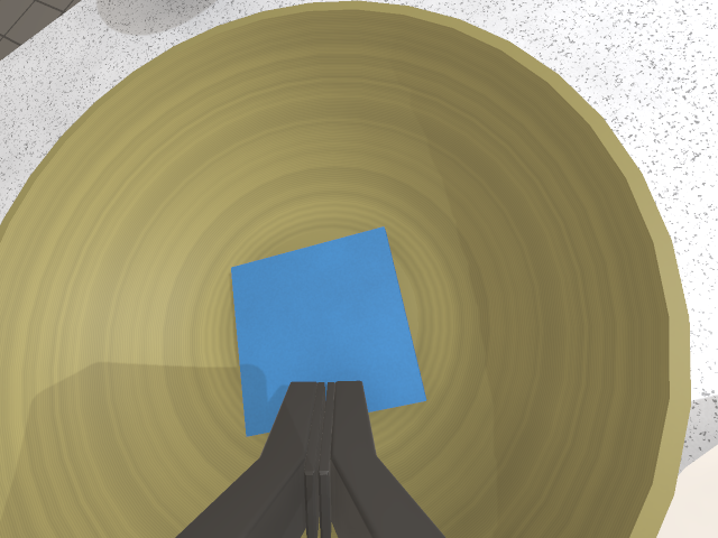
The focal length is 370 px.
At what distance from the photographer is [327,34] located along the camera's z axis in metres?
0.104

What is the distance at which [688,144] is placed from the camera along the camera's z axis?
0.399 feet

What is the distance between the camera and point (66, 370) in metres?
0.107

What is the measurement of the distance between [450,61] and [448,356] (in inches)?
3.27

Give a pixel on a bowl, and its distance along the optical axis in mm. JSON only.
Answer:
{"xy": [312, 159], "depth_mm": 131}

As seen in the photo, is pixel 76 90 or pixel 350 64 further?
pixel 76 90

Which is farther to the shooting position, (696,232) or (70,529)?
(696,232)

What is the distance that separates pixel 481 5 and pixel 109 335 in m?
0.190

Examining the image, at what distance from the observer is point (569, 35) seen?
142mm

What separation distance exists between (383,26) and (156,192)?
0.292 feet

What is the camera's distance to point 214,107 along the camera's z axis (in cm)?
12.0

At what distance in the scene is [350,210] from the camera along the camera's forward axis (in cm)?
13.4

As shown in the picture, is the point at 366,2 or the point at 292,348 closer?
the point at 366,2

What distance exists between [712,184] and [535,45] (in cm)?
7.9

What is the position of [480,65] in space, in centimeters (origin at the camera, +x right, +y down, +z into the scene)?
(3.0, -5.0, 9.0)

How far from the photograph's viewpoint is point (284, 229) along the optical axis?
5.43 inches

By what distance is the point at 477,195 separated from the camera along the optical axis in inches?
4.28

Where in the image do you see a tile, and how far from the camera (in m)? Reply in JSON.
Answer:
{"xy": [323, 325], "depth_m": 0.118}

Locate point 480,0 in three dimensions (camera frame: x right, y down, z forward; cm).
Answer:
(5.1, -11.3, 15.5)
